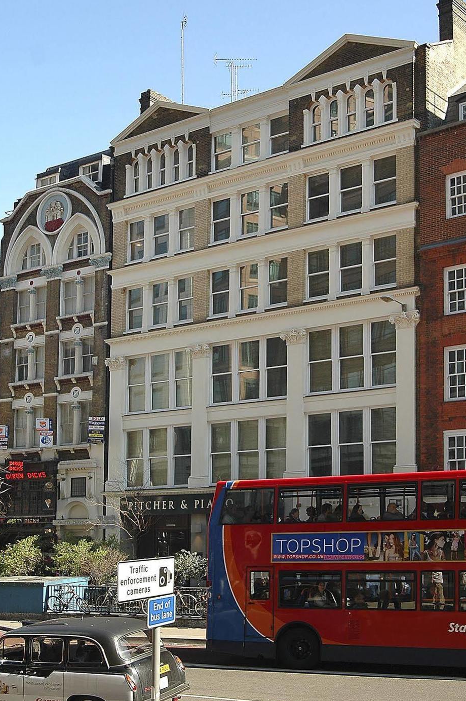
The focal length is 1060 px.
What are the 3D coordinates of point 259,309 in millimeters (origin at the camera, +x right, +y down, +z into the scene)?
(1051, -1644, 42689)

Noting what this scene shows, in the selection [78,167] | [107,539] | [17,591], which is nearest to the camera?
[17,591]

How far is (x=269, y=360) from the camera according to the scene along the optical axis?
42424 mm

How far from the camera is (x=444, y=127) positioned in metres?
38.0

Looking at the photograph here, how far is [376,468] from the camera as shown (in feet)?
127

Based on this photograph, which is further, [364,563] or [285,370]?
[285,370]

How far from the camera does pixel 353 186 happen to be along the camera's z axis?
40.8 meters

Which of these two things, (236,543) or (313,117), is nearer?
(236,543)

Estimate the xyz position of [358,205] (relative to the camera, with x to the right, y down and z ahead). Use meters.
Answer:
(4.82, -5.58, 40.57)

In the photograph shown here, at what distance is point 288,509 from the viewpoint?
79.9 feet

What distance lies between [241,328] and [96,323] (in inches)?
360

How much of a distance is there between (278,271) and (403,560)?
841 inches

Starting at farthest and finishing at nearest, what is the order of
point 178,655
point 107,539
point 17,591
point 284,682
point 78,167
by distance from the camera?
point 78,167, point 107,539, point 17,591, point 178,655, point 284,682

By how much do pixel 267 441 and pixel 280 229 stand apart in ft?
27.9

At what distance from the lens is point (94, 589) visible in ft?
117

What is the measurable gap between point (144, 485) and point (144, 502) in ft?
3.11

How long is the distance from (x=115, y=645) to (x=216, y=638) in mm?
7449

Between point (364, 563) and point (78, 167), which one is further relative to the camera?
point (78, 167)

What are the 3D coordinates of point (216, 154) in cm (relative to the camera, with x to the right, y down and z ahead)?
(-74, -848, 4564)

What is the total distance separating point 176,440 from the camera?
4521 cm

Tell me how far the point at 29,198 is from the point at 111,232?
23.4ft

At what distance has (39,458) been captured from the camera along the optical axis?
167 ft

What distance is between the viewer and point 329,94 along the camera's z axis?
41.5m
